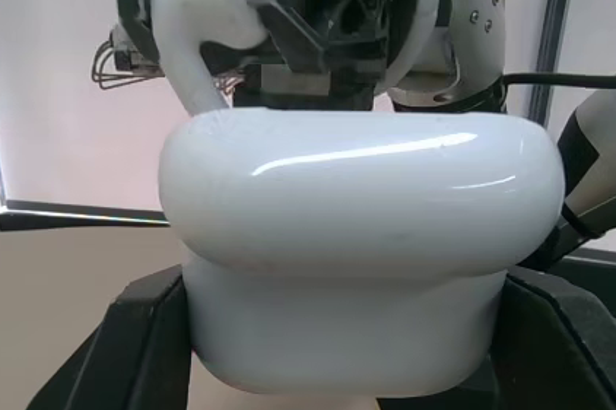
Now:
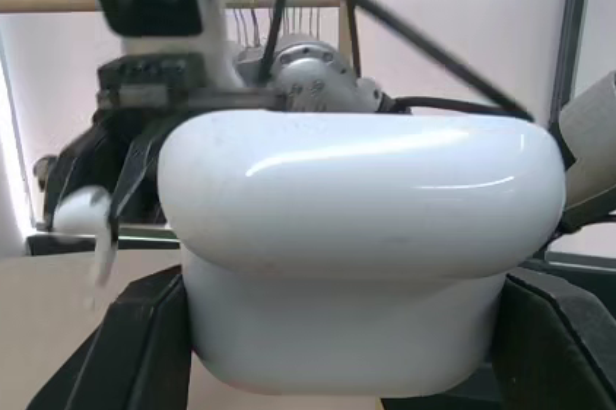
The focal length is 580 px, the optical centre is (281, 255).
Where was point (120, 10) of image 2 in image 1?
moved
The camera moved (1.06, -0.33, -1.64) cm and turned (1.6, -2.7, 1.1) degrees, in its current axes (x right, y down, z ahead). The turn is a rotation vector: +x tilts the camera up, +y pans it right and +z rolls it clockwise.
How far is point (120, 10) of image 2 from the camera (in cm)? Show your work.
In image 1: it moved, so can't triangulate
Depth by eye ~ 20.8 cm
